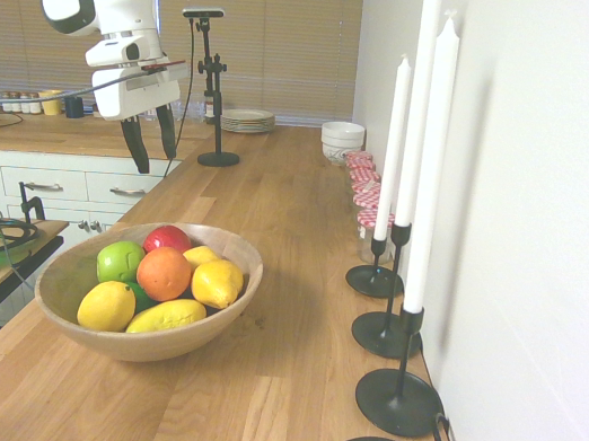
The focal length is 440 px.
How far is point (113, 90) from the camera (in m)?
0.67
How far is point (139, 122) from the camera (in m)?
0.73
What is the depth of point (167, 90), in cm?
81.1
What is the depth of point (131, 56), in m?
0.68
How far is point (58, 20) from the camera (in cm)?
70.2
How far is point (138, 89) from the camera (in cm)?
72.3
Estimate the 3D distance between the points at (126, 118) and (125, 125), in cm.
1.5
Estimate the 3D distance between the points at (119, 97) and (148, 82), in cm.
9.3
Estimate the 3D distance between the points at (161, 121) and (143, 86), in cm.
9.4
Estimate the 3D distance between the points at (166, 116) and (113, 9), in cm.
20.4
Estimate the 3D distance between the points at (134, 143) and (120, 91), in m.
0.10
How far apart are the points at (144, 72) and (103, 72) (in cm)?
8.9
